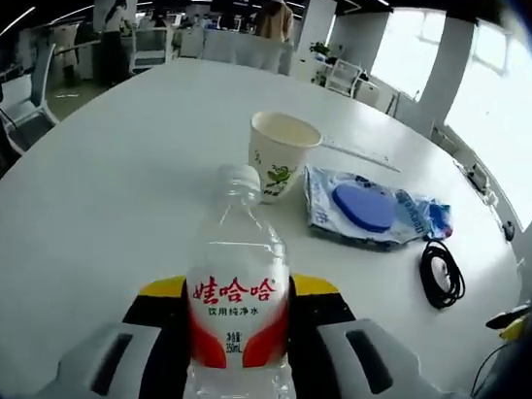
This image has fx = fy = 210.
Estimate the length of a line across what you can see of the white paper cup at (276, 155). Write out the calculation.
Actual size ≈ 5.9 cm
Endpoints: (250, 136), (300, 172)
Size in pixels = √((300 − 250)² + (172 − 136)²) = 62 px
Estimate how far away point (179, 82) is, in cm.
49.0
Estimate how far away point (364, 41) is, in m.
3.182
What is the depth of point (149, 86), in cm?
44.2
